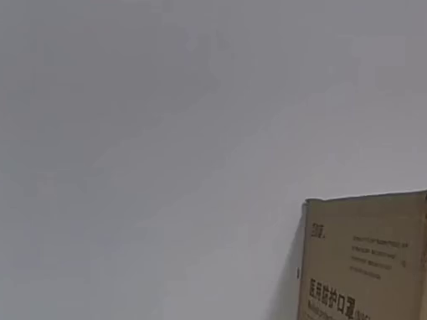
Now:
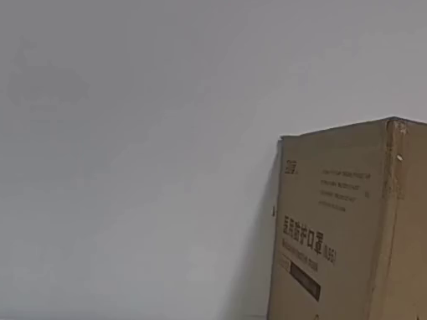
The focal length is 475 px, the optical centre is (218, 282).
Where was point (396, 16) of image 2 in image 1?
[416, 79]
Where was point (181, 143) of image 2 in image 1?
[208, 205]
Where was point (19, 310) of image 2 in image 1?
out of view
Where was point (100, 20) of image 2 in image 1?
[129, 80]
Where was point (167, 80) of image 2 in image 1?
[196, 142]
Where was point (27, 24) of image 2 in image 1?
[57, 81]
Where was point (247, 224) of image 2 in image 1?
[272, 286]
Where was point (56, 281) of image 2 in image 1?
out of view
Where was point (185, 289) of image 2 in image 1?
out of view
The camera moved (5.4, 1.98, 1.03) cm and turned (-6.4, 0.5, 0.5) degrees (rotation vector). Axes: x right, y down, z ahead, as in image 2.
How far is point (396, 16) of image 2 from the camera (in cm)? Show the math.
In image 1: (416, 79)
Lens distortion: too large to triangulate
Depth: about 106.8 cm
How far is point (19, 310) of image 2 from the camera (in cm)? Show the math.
In image 1: out of view, so can't triangulate
Depth: about 116.5 cm
